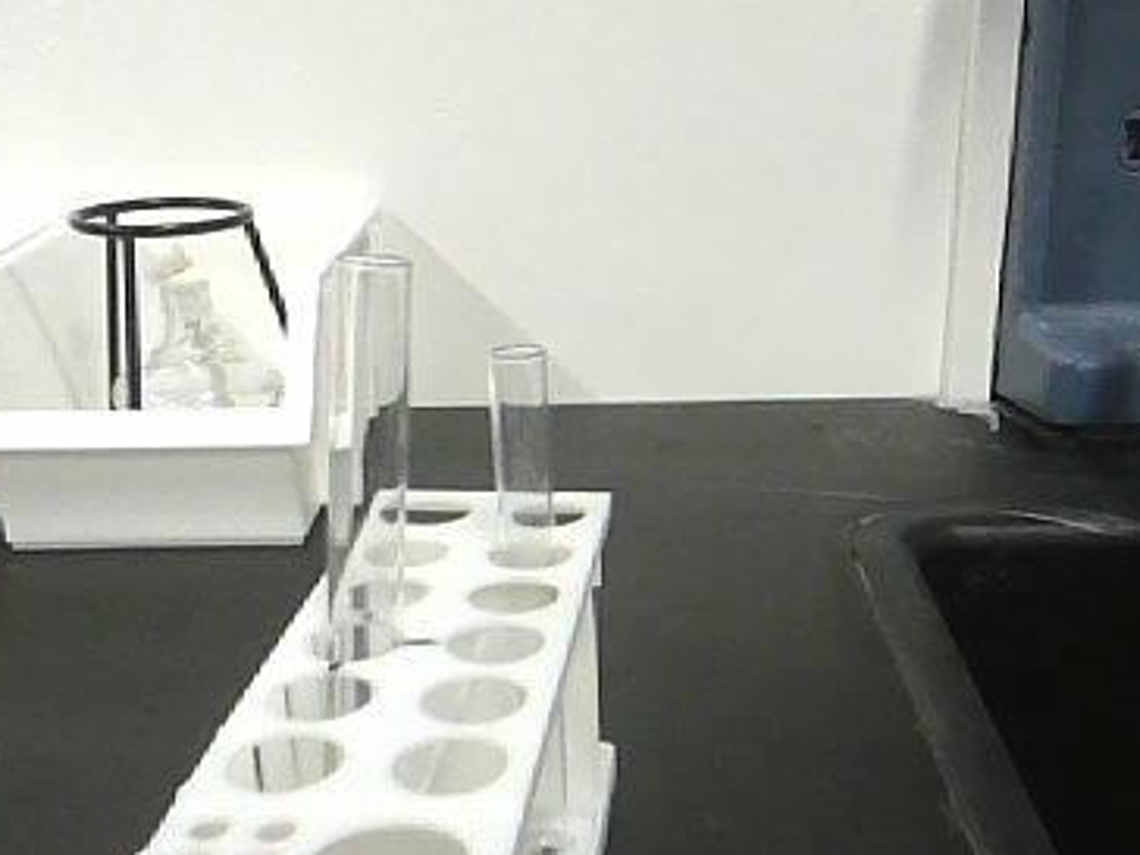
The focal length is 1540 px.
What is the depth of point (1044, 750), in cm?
71.7
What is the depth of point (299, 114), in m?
0.805
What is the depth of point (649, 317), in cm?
85.5
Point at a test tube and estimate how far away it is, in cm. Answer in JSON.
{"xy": [364, 286], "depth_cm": 32.3}
